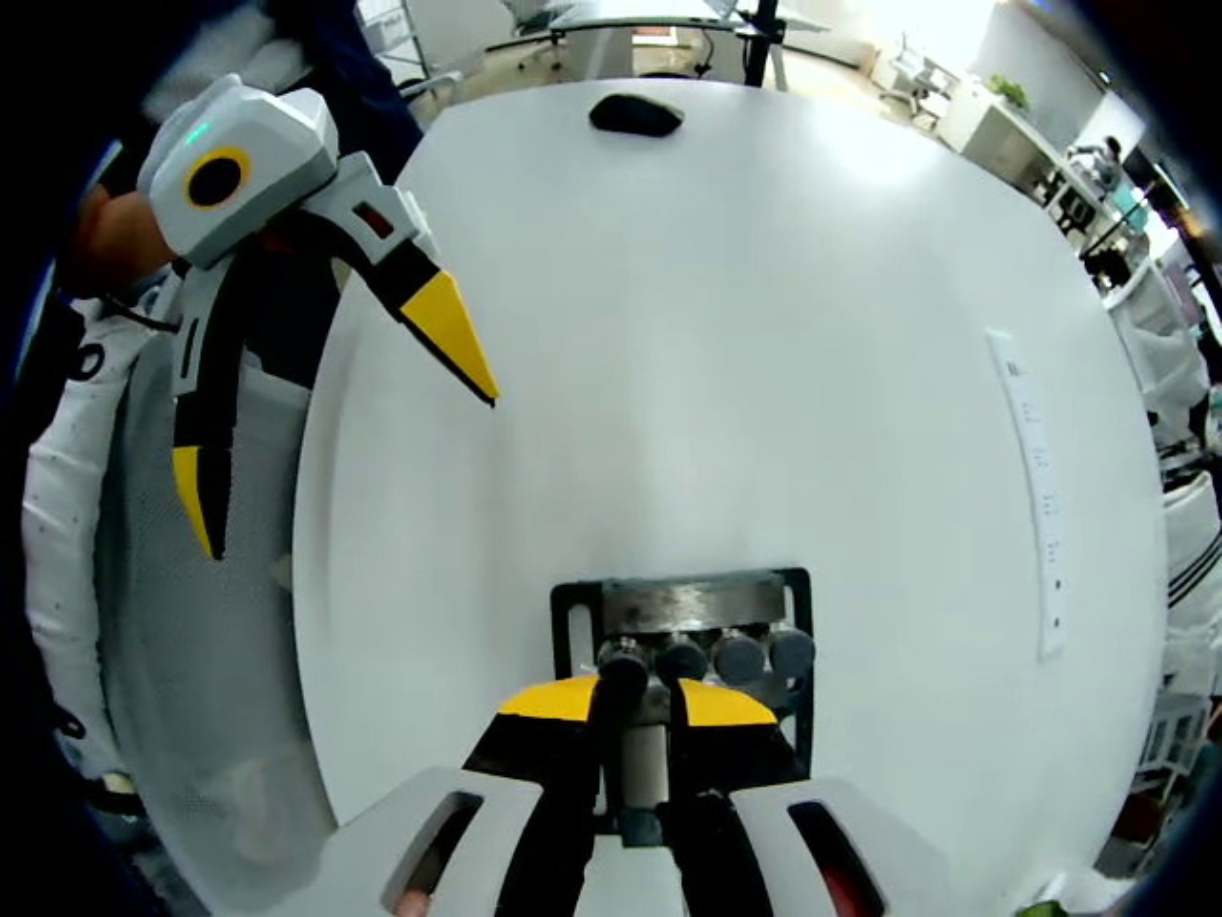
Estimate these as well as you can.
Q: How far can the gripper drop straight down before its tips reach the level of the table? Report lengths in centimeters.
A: Around 7.9 centimeters.
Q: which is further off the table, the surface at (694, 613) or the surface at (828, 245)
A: The surface at (694, 613).
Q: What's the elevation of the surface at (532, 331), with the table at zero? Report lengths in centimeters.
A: Around 0.0 centimeters.
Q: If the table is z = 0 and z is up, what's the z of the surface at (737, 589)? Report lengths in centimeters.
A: Around 4.5 centimeters.
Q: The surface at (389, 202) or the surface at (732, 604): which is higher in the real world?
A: The surface at (389, 202).
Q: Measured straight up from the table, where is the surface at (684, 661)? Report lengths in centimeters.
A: Around 6.4 centimeters.
